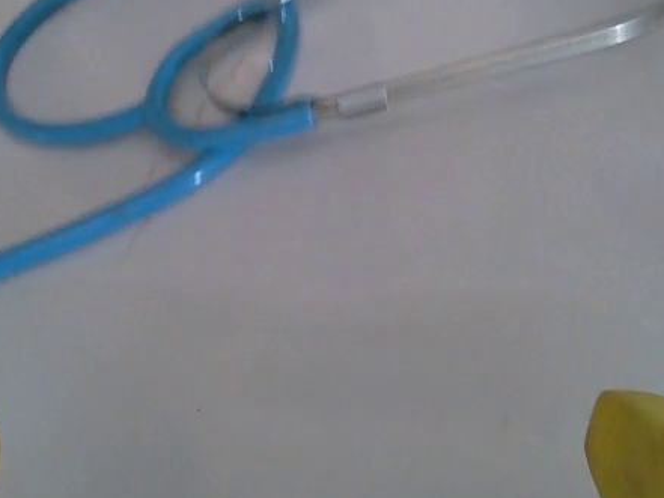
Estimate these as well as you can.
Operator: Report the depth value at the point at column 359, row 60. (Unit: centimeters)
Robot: 21.8
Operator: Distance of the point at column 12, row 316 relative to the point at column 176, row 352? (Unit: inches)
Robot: 2.3
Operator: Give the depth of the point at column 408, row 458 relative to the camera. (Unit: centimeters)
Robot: 14.9
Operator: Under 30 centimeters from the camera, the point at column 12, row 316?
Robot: Yes
